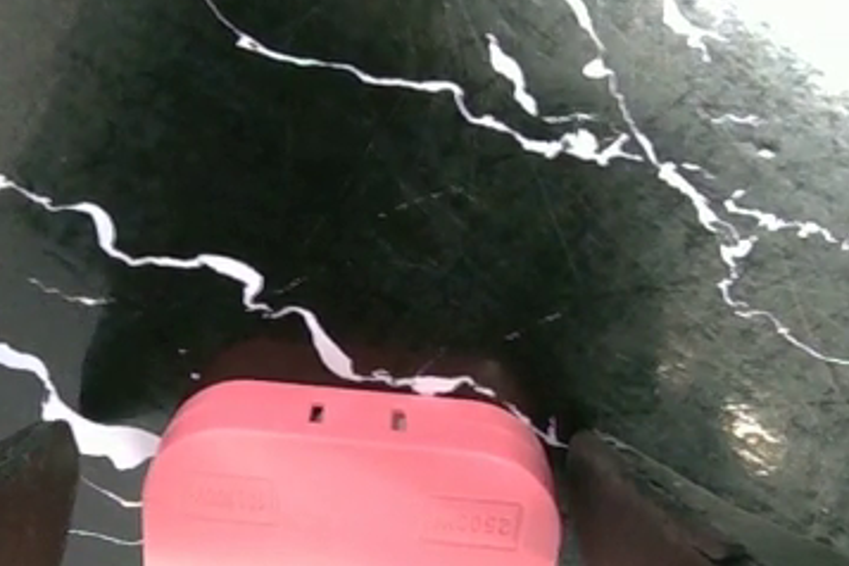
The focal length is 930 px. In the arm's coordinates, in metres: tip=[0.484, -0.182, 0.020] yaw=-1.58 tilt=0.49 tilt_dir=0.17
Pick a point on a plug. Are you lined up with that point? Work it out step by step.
Plug: pixel (348, 548)
Going straight down, the gripper lands at: (322, 452)
Error right in the image ≈ 0.005 m
Error up in the image ≈ -0.010 m
Image right, in the arm's axes = (cos(yaw), sin(yaw)) = (cos(-1.58), sin(-1.58)) = (-0.009, -1.000)
Image up, in the arm's axes = (-sin(yaw), cos(yaw)) = (1.000, -0.009)
Move = error right * image right + error up * image up = 0.005 * (-0.009, -1.000) + (-0.010) * (1.000, -0.009) = (-0.010, -0.005) m
Goal = tip + move = (0.484, -0.182) + (-0.010, -0.005) = (0.474, -0.187) m
Length of the move = sqrt((-0.010)^2 + (-0.005)^2) = 0.011 m
Lined up (within 0.02 m)? 0.011 < 0.02, so yes
